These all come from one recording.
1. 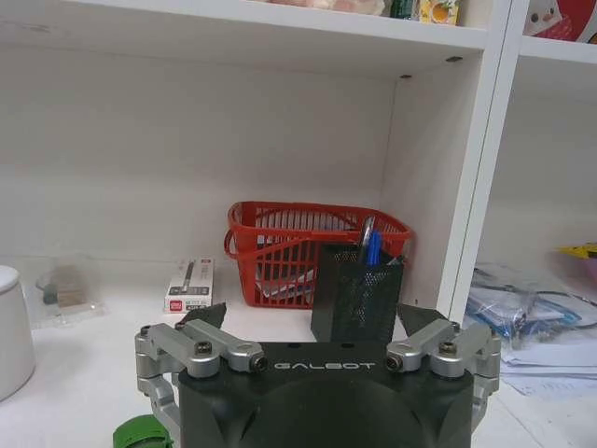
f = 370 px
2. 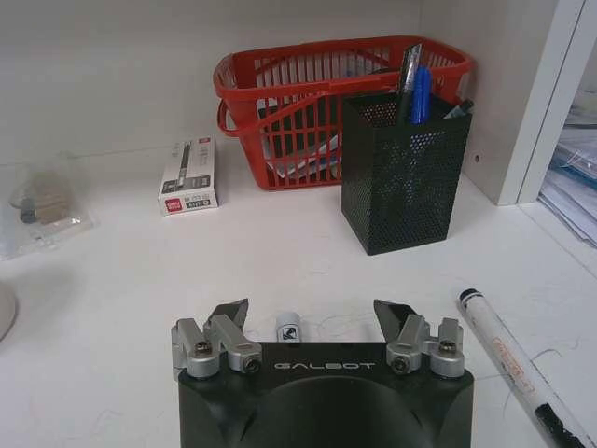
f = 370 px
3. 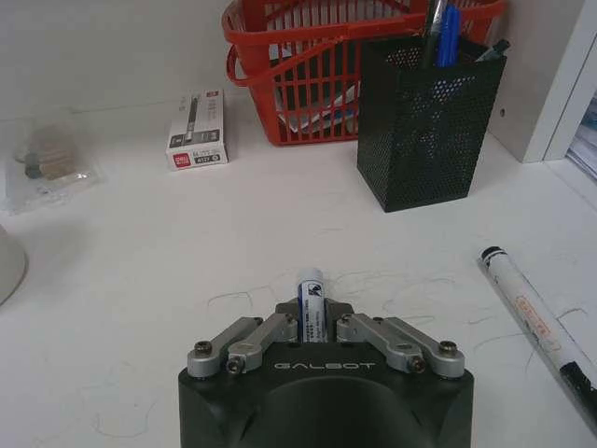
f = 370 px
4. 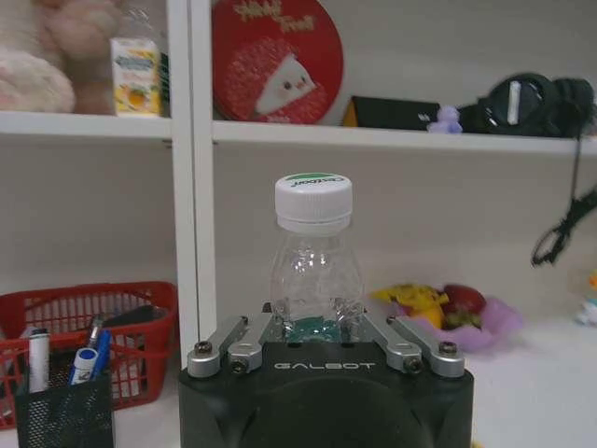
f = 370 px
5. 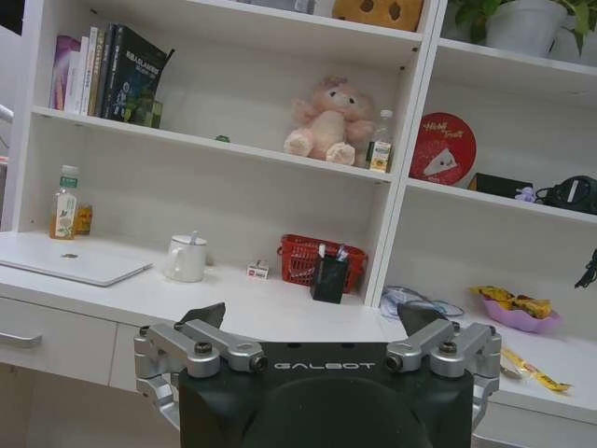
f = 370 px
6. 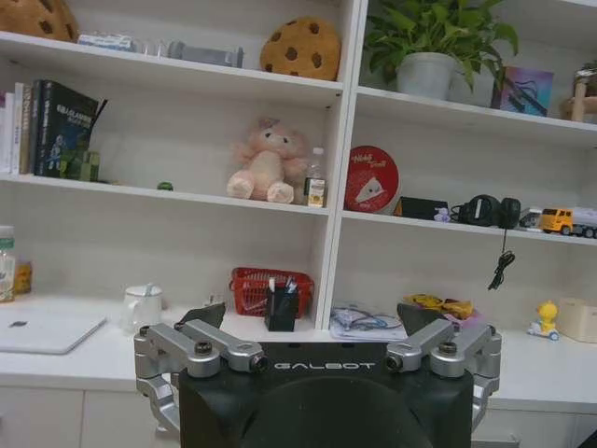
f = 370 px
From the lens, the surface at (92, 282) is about 1.20 metres away.
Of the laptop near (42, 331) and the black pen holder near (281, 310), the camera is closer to the laptop.
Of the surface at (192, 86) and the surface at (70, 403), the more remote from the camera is the surface at (192, 86).
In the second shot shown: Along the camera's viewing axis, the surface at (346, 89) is 0.31 metres out.
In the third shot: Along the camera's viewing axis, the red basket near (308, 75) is 0.32 metres out.
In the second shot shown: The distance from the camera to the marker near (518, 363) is 0.21 metres.
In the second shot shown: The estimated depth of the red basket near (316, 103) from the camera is 0.32 metres.
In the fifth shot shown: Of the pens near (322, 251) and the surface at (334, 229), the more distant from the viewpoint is the surface at (334, 229).
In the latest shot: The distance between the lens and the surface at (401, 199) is 1.21 metres.
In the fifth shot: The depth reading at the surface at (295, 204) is 1.18 metres.
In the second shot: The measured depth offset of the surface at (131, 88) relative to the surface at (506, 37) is 0.17 metres.
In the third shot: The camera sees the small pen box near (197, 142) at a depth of 0.36 metres.
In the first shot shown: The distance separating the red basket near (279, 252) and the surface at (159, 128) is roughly 0.29 metres.
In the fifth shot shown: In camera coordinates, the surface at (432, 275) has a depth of 1.18 metres.
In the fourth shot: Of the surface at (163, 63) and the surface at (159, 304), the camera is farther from the surface at (159, 304).
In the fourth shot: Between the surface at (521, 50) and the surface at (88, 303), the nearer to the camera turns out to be the surface at (88, 303).
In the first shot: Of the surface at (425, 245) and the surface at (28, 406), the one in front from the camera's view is the surface at (28, 406).
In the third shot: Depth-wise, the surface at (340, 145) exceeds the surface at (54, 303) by 0.13 metres.
